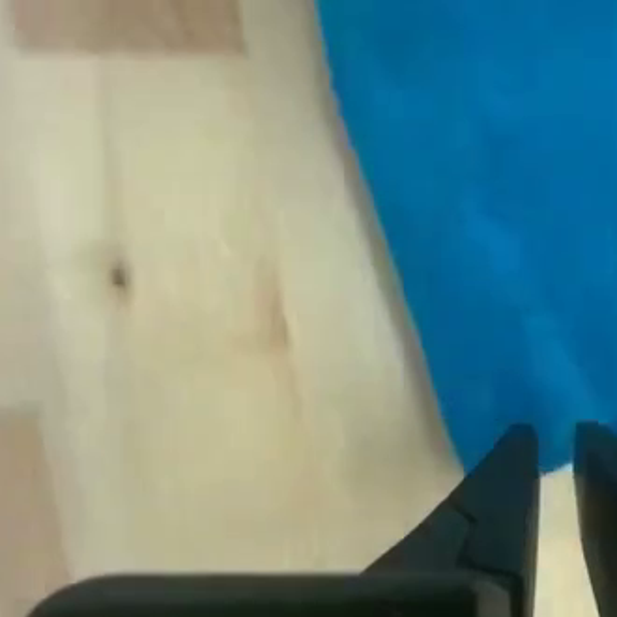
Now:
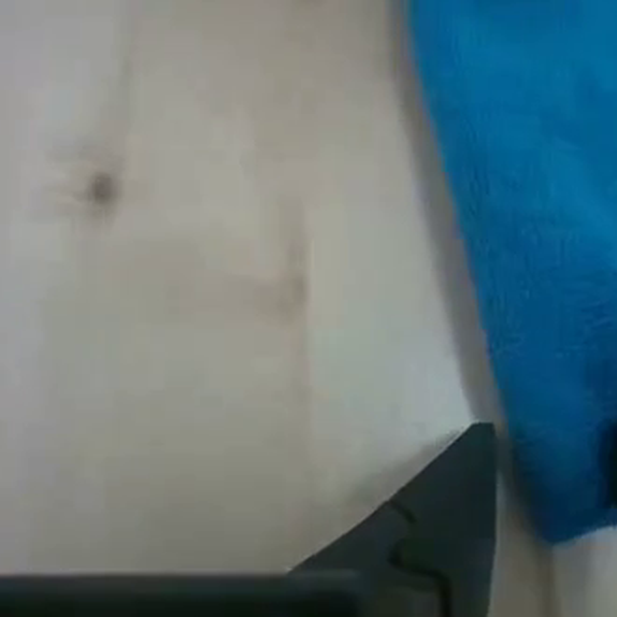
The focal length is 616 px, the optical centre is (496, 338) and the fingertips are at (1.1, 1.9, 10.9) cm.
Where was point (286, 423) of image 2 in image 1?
[290, 434]
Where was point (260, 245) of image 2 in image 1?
[249, 300]
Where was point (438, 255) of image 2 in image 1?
[378, 277]
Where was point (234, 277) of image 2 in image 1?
[234, 331]
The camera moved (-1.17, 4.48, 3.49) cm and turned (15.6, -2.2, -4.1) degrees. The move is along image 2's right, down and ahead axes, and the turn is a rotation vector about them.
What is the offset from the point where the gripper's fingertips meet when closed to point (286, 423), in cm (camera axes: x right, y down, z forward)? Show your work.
In image 1: (290, 434)
Lens distortion: small
Corrected for the turn = (290, 434) rotated by (-15.6, 2.2, 4.1) degrees = (288, 600)
Shift in y = 600 − 423 = 177 px
Pixels from centre = 600 − 338 = 262 px
Depth = (focal length × move down − pixels from centre × move ahead) ÷ shift = (616 × 4.48 − 262 × 3.49) ÷ 177 = (2759.68 − 914.38) ÷ 177 = 1845.3 ÷ 177 = 10.4 cm
Right of the camera = (x − centre x) × depth ÷ focal length = (286 − 496) × 10.4 ÷ 616 = -3.5 cm
Down from the camera = (y − centre y) × depth ÷ focal length = (423 − 338) × 10.4 ÷ 616 = 1.4 cm
Offset = (right, down, depth) − fingertips = (-3.5, 1.4, 10.4) − (1.1, 1.9, 10.9) = (-4.6, -0.5, -0.5) cm
Is that point where the fingertips would close? maybe
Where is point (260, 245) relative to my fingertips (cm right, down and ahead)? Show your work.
In image 1: (249, 300)
Lens distortion: small
Corrected for the turn = (249, 300) rotated by (-15.6, 2.2, 4.1) degrees = (270, 452)
Shift in y = 452 − 245 = 207 px
Pixels from centre = 452 − 338 = 114 px
Depth = (focal length × move down − pixels from centre × move ahead) ÷ shift = (616 × 4.48 − 114 × 3.49) ÷ 207 = (2759.68 − 397.86) ÷ 207 = 2361.82 ÷ 207 = 11.4 cm
Right of the camera = (x − centre x) × depth ÷ focal length = (260 − 496) × 11.4 ÷ 616 = -4.4 cm
Down from the camera = (y − centre y) × depth ÷ focal length = (245 − 338) × 11.4 ÷ 616 = -1.7 cm
Offset = (right, down, depth) − fingertips = (-4.4, -1.7, 11.4) − (1.1, 1.9, 10.9) = (-5.5, -3.6, 0.5) cm
Is that point where the fingertips would close? no
